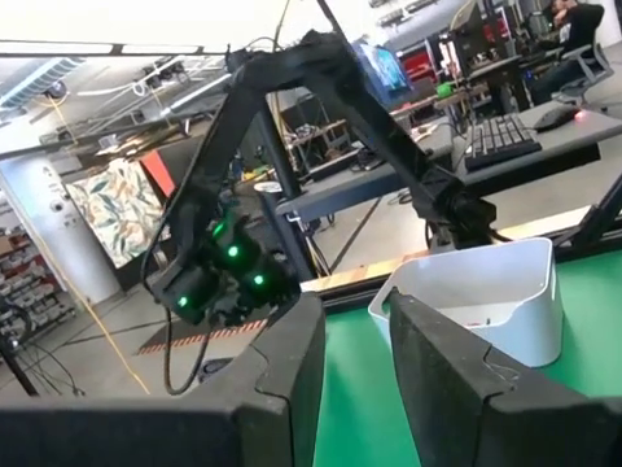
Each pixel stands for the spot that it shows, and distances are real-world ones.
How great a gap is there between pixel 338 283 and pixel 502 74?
3.235 m

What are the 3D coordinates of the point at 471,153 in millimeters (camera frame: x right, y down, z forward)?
(367, -182, 953)

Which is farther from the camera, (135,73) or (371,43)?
(135,73)

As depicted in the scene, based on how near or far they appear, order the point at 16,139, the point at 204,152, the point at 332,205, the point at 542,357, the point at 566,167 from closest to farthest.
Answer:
the point at 542,357
the point at 204,152
the point at 566,167
the point at 332,205
the point at 16,139

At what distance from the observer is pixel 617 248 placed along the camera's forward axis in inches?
20.87

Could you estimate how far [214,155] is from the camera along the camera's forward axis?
0.494 metres

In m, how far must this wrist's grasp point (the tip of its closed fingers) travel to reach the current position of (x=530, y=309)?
0.324

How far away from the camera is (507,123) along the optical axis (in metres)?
1.106

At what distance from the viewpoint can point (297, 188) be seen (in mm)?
1148

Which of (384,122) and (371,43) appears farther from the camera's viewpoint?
(371,43)

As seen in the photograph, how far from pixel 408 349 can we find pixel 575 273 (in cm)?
53.8

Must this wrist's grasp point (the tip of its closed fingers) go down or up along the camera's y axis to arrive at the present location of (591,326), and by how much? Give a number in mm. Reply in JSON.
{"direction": "down", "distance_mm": 76}

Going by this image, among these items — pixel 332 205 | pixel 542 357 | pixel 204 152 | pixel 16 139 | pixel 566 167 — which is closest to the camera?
pixel 542 357

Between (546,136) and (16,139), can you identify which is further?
(16,139)

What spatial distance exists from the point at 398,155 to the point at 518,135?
1.821 ft

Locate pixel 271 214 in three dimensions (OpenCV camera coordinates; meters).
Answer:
(-0.170, -0.080, 1.825)

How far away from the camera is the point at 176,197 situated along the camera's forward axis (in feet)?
1.579

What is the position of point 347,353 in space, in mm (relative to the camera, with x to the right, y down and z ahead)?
(52, 167, 581)

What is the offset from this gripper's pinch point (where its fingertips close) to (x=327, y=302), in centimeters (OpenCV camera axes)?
(1.6, 10.1, 62.0)

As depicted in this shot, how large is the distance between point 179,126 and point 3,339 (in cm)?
313.8

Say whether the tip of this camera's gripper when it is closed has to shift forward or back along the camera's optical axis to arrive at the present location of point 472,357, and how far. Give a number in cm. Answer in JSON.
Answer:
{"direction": "back", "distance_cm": 3.9}

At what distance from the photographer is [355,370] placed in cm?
53.5

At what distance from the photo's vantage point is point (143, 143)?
5.229 metres

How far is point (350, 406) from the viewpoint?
47.4cm

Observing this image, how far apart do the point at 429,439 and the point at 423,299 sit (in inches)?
20.07

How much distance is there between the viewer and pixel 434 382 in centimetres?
7.5
